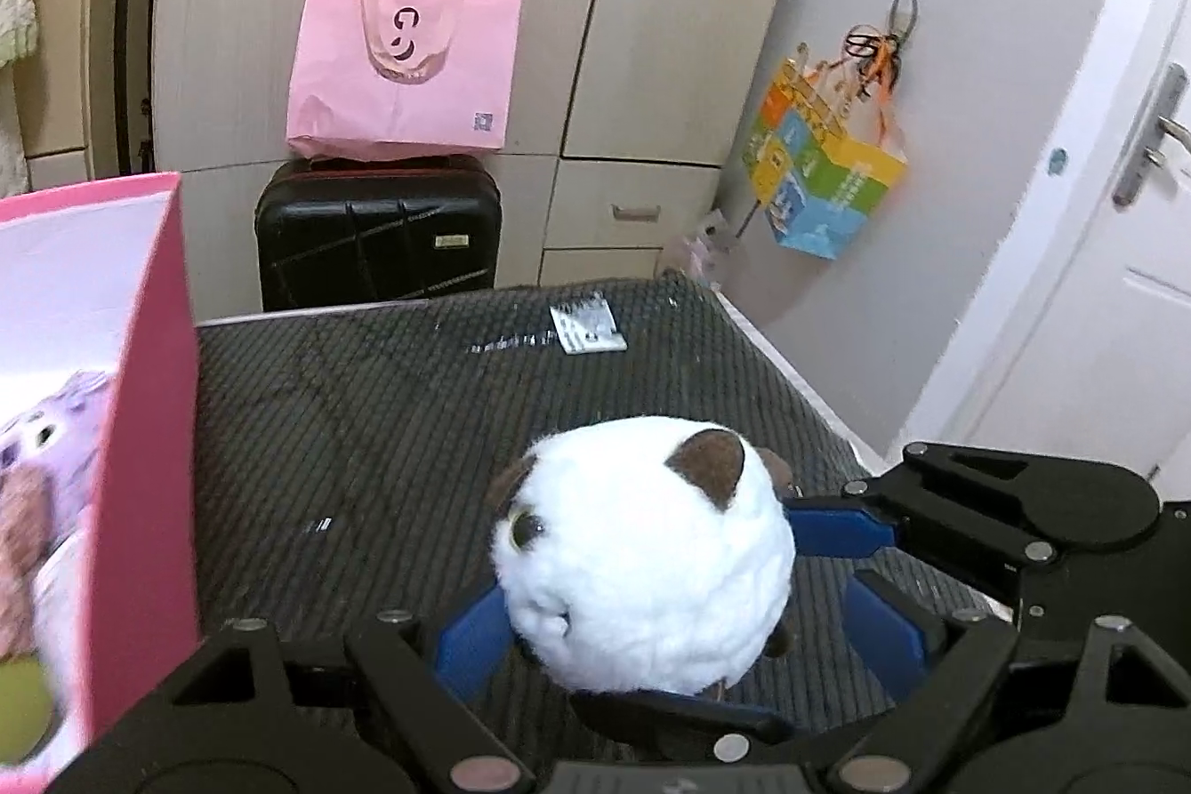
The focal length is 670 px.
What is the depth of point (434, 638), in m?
0.103
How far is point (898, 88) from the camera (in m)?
0.828
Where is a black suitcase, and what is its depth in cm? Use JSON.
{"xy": [343, 233], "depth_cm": 77.2}
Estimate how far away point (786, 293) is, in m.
1.123
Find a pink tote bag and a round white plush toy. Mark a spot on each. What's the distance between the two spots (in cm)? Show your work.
Pink tote bag: pixel (402, 68), depth: about 74.5 cm
Round white plush toy: pixel (645, 550), depth: about 13.1 cm
Gap in the image plane: about 62.5 cm
Depth gap = 74.5 - 13.1 = 61.4 cm
Total distance = sqrt(gap in the image plane^2 + depth gap^2) = sqrt(62.5^2 + 61.4^2) = 87.6 cm
